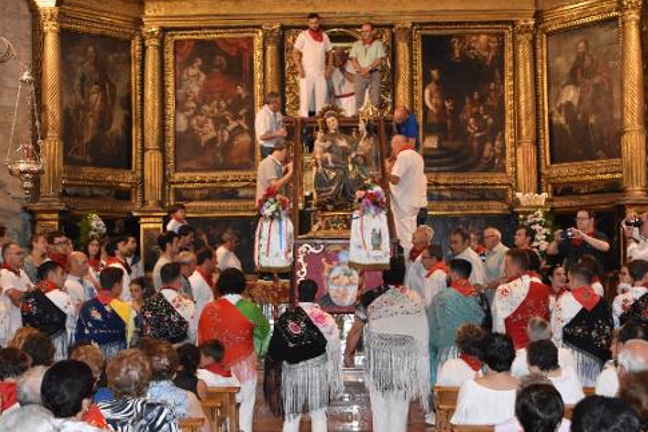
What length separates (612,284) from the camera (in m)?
20.2

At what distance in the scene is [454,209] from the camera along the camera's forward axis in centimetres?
2351

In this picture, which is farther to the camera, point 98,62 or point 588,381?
point 98,62

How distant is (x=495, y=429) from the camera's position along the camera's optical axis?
25.8ft

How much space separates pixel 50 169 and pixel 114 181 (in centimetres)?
172

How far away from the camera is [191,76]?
24.1 metres

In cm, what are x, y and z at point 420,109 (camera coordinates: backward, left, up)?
(-2398, -186, 207)

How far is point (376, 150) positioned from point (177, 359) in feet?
33.3

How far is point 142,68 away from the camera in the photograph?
24004 mm

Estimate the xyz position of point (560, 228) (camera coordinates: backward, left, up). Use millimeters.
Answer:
(-23071, -4391, -223)

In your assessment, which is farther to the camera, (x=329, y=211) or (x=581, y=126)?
(x=581, y=126)

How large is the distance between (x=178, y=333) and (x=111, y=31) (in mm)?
12652

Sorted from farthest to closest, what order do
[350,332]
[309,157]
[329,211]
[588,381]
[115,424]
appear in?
[309,157] > [329,211] > [350,332] > [588,381] > [115,424]

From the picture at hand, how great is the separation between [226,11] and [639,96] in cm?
795

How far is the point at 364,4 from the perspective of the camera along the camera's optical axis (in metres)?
24.1

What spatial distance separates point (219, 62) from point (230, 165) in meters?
2.04

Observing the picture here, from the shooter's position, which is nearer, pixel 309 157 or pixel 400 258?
pixel 400 258

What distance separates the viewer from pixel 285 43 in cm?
2405

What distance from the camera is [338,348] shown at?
1175cm

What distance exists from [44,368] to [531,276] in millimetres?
6751

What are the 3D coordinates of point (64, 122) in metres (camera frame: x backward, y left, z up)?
(-22.56, 4.74, 1.71)

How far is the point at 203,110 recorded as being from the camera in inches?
948

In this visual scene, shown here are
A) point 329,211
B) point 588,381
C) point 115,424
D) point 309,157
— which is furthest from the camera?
point 309,157
